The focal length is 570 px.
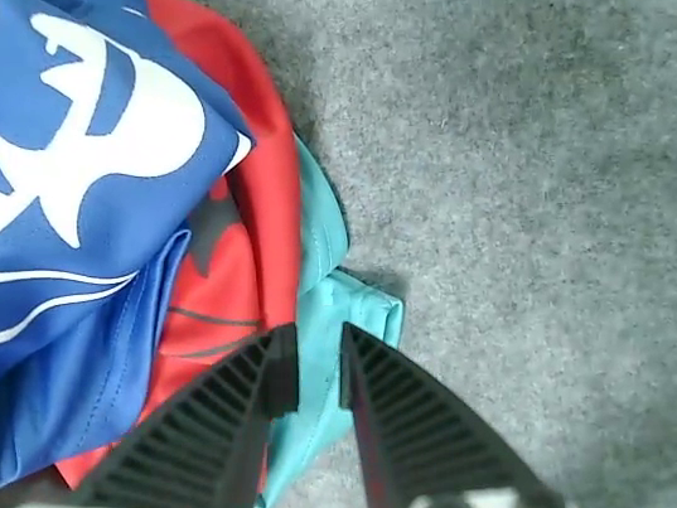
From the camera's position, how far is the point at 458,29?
0.23m

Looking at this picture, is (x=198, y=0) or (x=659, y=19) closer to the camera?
(x=659, y=19)

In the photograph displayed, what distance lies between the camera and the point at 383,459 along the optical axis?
0.291 feet

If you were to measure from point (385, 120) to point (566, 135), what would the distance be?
0.07 metres

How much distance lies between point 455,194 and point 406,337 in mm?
66

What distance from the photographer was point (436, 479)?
83mm

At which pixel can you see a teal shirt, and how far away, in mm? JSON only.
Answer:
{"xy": [335, 298], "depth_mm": 245}

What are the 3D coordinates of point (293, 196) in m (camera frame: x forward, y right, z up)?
(0.215, -0.017, 0.022)

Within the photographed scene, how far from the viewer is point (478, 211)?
0.24 metres

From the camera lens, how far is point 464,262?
0.804 feet

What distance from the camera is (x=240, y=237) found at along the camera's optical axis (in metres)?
0.20

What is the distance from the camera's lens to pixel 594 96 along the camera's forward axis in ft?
0.75

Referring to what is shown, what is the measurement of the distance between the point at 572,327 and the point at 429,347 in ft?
0.20

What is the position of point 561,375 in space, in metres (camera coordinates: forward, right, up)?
(0.247, 0.096, -0.052)

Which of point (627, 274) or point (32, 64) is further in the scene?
point (627, 274)

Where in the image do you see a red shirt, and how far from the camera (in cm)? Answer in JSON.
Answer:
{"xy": [251, 228], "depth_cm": 21.0}

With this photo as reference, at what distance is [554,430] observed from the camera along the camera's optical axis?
0.25 m

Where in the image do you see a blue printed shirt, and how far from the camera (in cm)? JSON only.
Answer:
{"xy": [56, 190], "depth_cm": 15.2}

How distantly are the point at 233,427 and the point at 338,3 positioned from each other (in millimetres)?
193
